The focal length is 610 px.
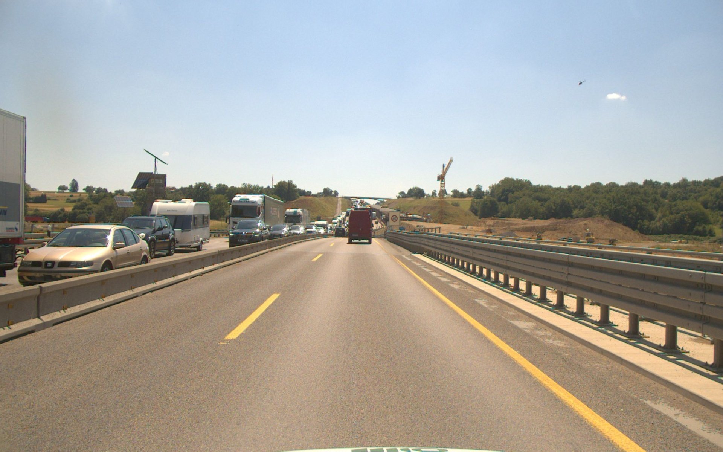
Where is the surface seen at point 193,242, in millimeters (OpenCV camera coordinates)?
(-8910, 1004, 31142)

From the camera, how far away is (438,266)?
72.8 feet

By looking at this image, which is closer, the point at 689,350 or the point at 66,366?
the point at 66,366

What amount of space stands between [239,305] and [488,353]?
5.50 m

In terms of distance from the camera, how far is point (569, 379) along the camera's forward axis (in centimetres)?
624

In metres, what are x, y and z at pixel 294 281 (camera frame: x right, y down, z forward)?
(-1.97, 1.51, 16.37)

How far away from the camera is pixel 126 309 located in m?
10.7

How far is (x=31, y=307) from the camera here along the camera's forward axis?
834 centimetres

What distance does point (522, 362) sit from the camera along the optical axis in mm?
6850

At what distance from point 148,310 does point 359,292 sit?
496 centimetres

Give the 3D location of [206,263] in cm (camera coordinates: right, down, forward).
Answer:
(-497, 122, 1879)

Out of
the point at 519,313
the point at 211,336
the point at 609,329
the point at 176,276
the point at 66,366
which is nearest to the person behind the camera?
the point at 66,366

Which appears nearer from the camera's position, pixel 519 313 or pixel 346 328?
pixel 346 328

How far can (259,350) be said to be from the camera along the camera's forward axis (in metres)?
7.40

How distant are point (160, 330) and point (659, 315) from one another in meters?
6.58

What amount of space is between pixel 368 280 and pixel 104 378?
11178 millimetres

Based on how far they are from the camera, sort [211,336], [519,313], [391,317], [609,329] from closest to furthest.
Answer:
[211,336] → [609,329] → [391,317] → [519,313]

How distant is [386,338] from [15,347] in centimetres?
460

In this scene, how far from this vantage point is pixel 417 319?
32.8ft

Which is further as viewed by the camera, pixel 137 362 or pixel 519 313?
pixel 519 313

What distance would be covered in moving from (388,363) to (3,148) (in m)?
11.6

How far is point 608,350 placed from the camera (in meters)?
7.56

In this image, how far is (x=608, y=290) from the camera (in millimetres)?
9044
